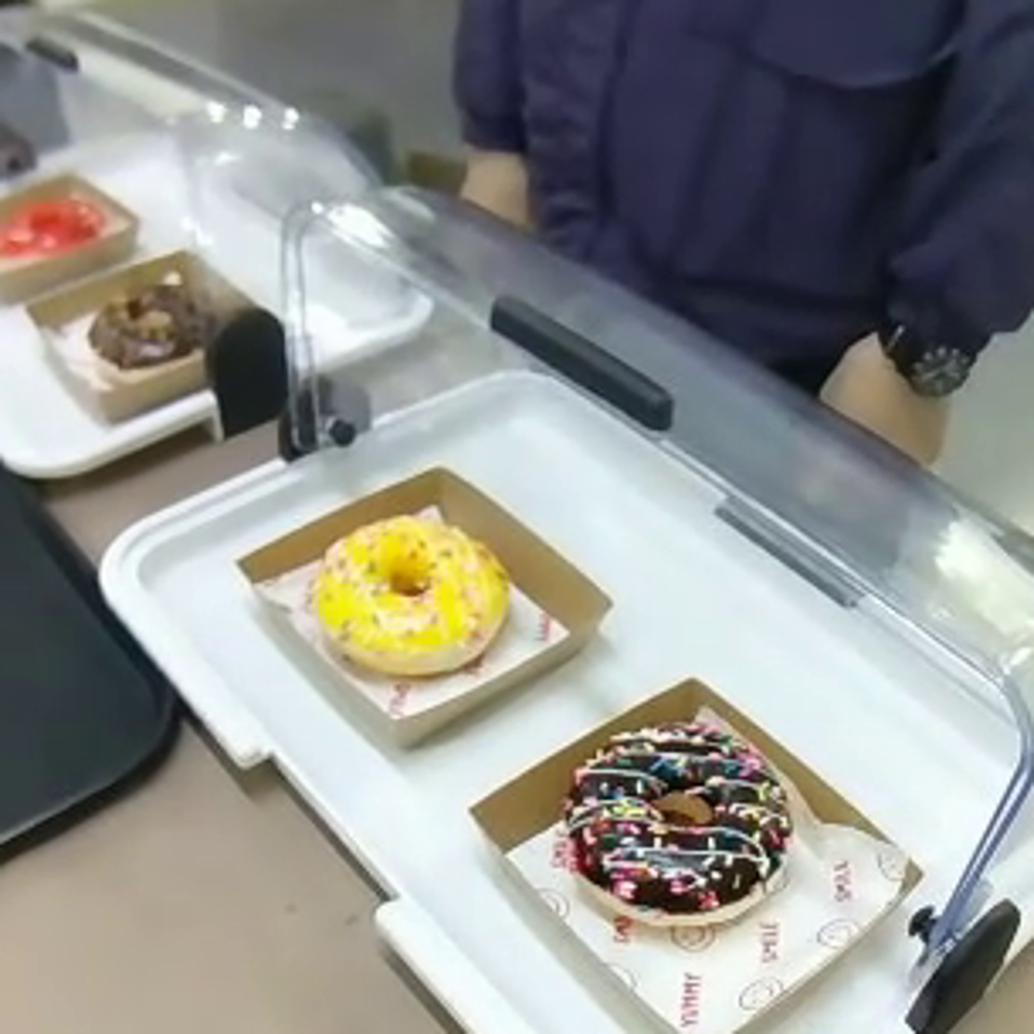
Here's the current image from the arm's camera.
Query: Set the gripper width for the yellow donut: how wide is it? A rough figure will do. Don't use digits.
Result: nine centimetres
